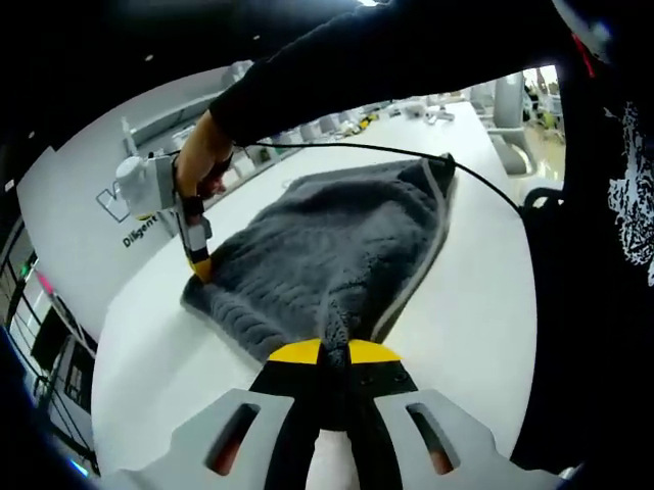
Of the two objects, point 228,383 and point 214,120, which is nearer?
point 228,383

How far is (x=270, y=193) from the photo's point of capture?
62.4cm

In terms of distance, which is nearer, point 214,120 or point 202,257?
point 214,120

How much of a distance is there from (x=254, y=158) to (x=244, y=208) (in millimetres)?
2601

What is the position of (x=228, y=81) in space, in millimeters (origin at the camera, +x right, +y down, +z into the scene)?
(-1413, -2250, 2095)

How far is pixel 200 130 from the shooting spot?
19.8 centimetres

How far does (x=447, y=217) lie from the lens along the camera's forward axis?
20.2 centimetres

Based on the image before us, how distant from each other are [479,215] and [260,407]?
0.762 ft

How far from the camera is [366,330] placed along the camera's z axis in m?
0.123

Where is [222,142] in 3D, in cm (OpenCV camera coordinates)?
(-13.4, -12.6, 22.1)

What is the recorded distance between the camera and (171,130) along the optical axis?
6.029 ft

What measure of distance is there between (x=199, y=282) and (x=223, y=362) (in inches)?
6.44

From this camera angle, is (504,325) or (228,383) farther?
(228,383)

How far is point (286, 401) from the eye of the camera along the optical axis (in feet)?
0.203

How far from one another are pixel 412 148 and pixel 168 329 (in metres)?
0.609

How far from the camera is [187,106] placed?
61.65 inches

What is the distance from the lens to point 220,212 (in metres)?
0.752
